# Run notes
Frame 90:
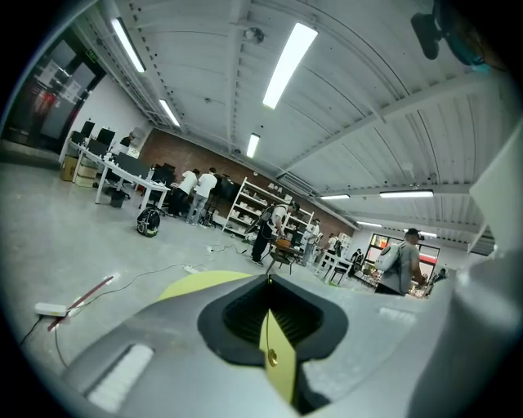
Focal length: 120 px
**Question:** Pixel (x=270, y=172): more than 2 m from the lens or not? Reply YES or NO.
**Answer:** YES.

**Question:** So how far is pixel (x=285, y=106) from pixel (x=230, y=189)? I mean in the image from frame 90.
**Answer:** About 3.07 m.

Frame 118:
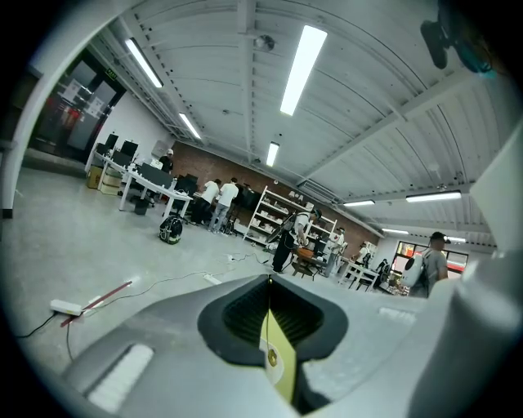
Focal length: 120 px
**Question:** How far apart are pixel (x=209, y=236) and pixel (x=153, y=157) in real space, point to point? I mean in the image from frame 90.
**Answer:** About 3.90 m.

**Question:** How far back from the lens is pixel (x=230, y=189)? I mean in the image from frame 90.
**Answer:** About 4.14 m.

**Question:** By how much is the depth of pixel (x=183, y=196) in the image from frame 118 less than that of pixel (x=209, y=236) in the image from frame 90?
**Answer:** 0.83 m.

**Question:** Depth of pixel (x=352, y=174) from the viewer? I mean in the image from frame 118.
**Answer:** About 2.61 m.

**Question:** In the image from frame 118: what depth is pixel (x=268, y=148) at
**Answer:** About 3.35 m.

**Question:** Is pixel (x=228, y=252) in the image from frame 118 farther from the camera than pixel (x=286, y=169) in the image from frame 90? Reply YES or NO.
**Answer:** NO.

